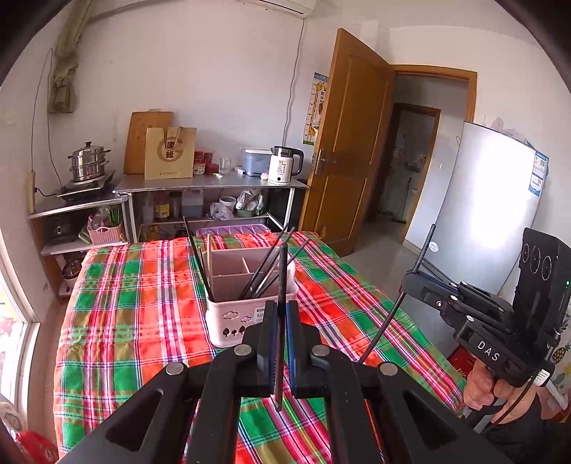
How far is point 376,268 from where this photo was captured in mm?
2110

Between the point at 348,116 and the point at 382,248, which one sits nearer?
the point at 348,116

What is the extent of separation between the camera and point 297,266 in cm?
60.7

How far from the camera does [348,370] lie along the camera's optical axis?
67 millimetres

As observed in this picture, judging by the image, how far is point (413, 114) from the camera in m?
2.415

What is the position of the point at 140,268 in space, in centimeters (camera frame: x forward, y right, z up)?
(47.1, -36.1, -4.6)

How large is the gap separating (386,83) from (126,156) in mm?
2100

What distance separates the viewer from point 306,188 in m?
1.468

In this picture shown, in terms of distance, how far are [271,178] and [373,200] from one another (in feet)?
7.904

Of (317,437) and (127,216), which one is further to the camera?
(127,216)

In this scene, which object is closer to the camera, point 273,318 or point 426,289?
point 273,318

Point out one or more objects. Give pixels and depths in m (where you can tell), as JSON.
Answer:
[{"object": "pink divided utensil holder", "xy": [228, 321], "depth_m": 0.326}, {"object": "plaid-covered table", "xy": [143, 303], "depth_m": 0.381}, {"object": "white kettle", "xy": [282, 166], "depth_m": 1.278}, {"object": "metal shelf", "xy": [214, 184], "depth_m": 1.173}, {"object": "open wooden door", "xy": [350, 143], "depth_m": 1.448}, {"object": "steamer pot", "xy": [87, 164]}]

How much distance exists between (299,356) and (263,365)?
0.047 feet

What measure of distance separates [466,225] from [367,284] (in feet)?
2.214

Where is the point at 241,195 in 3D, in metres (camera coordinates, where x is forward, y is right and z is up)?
(1.541, -0.300, 0.393)

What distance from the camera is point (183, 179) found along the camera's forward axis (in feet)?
3.881

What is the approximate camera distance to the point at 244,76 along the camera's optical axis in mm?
1218

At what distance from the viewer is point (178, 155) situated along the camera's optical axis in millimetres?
1115
